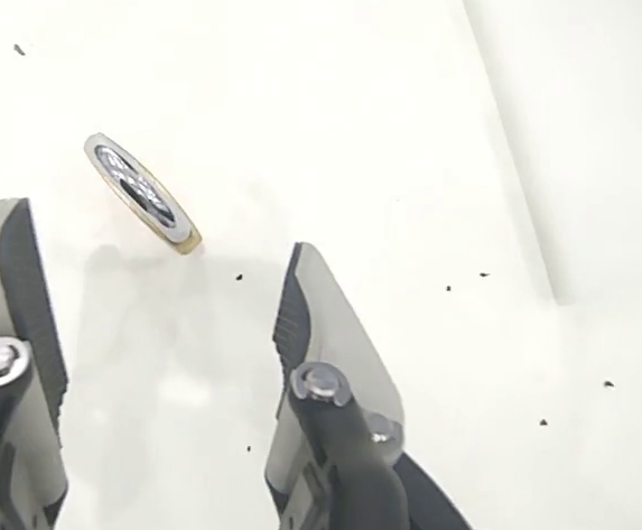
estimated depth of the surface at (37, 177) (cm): 17.5
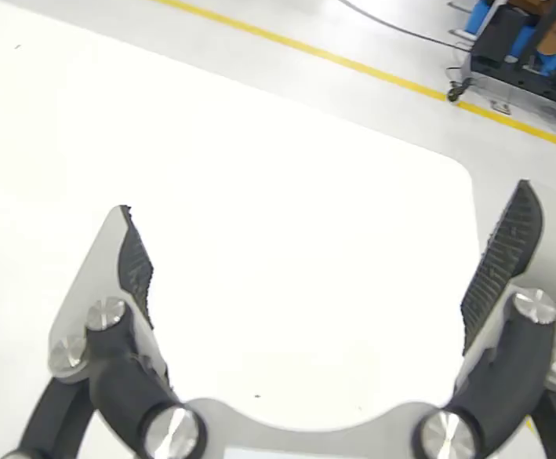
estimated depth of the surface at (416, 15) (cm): 248.9
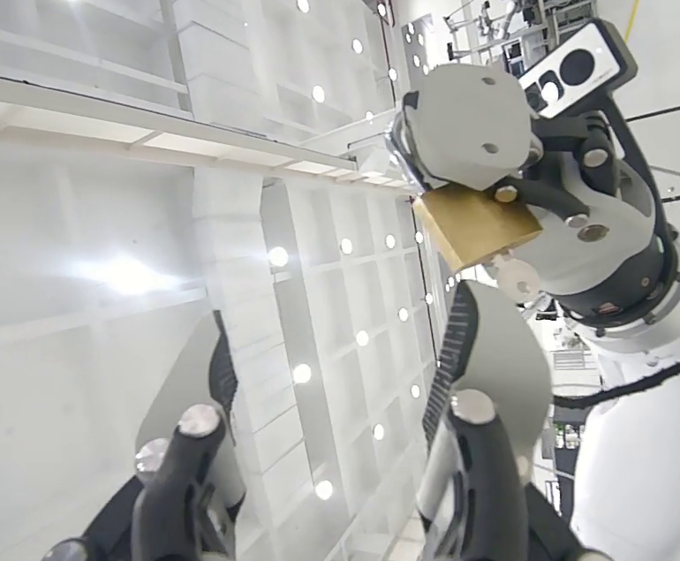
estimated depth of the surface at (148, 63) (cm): 378.2
